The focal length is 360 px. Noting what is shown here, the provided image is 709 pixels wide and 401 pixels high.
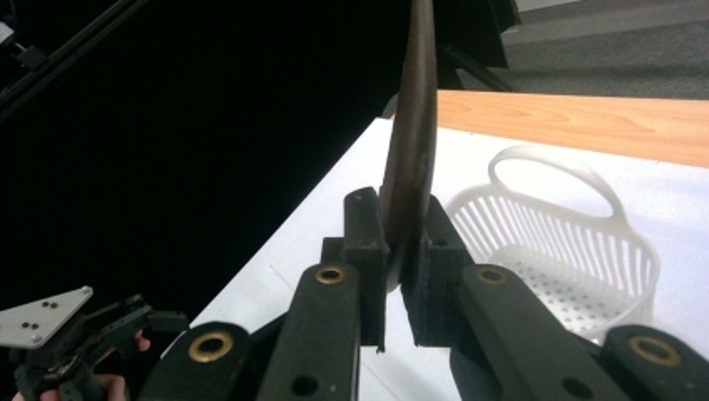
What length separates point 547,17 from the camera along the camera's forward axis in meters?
1.567

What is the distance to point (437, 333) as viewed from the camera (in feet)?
0.259

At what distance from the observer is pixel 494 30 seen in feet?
4.254

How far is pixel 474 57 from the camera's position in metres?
1.419

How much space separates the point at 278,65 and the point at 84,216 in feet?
2.167

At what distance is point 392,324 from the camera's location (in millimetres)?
359

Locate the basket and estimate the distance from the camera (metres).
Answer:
[571,251], 0.268 metres

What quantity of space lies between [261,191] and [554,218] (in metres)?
1.007

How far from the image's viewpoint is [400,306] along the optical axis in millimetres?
366

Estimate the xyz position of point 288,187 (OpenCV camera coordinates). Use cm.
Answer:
(-21.6, -4.0, 120.6)

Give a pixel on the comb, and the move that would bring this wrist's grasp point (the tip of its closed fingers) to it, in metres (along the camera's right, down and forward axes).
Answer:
(413, 159), offset (0.003, -0.015, -0.038)

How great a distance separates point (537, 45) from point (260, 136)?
1194 millimetres

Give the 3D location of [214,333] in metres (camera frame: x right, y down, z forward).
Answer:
(-0.022, 0.021, 0.057)

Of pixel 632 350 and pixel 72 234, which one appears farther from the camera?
pixel 72 234

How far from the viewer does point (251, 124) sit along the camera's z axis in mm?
1084

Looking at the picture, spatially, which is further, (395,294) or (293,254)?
(293,254)

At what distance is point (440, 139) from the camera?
1.635ft

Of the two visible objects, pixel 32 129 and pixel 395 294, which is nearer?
pixel 395 294

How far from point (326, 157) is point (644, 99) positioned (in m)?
0.964
